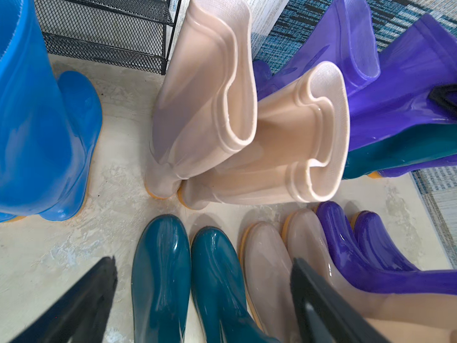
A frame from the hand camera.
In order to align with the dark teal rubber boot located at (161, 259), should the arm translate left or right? To center on the dark teal rubber boot located at (161, 259), the arm must translate left.
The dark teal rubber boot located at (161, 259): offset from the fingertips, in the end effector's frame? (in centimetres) The TCP reaches the dark teal rubber boot located at (161, 259) after a tool-frame translation of 5.8 cm left, 16.6 cm down and 12.9 cm forward.
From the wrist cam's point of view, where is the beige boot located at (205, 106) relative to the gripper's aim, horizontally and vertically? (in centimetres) The gripper is lined up with the beige boot located at (205, 106) once it moves 0.1 cm right and 3.8 cm up.
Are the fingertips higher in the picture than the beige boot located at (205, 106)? No.
